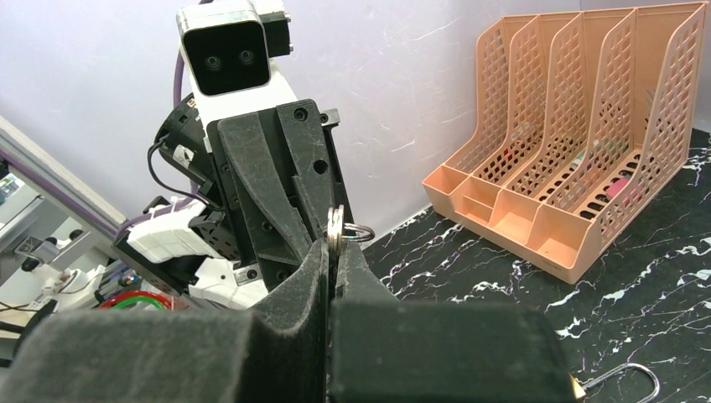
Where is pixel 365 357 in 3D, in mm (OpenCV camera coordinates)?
(1, 13, 31)

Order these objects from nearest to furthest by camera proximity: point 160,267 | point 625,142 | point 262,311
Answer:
1. point 262,311
2. point 160,267
3. point 625,142

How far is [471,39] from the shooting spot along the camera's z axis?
2.380 feet

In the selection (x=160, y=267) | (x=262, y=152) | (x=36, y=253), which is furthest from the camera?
(x=36, y=253)

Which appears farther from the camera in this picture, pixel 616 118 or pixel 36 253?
pixel 36 253

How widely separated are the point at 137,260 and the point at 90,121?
0.284 metres

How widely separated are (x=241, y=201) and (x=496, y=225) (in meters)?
0.587

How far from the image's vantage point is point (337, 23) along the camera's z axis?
0.636 m

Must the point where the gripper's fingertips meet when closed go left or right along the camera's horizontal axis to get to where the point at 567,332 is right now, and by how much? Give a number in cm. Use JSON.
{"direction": "right", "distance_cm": 31.4}

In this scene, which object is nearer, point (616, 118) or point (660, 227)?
point (660, 227)

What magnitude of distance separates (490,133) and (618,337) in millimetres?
469

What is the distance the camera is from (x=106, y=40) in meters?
0.549

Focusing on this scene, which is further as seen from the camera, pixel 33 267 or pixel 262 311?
pixel 33 267

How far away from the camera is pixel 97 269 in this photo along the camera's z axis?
4.172 feet

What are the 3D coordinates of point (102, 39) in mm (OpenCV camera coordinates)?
(-386, -252, 548)

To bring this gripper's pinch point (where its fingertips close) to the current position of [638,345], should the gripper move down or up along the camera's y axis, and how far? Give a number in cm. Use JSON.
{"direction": "down", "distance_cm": 16.7}

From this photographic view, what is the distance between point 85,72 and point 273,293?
661 mm

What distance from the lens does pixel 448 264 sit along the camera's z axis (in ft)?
2.309

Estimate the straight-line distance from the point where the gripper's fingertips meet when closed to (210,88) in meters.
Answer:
0.125

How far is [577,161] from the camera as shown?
0.707m

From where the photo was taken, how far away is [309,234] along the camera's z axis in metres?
0.175

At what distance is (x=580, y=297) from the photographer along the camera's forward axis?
0.548 meters

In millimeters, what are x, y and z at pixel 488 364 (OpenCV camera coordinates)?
(11, 13, 30)

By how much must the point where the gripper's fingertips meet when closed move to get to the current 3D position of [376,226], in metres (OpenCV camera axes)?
(0.057, 0.033, 0.723)

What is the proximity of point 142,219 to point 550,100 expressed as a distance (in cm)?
67.2

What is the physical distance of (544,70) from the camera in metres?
0.711

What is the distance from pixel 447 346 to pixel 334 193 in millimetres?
162
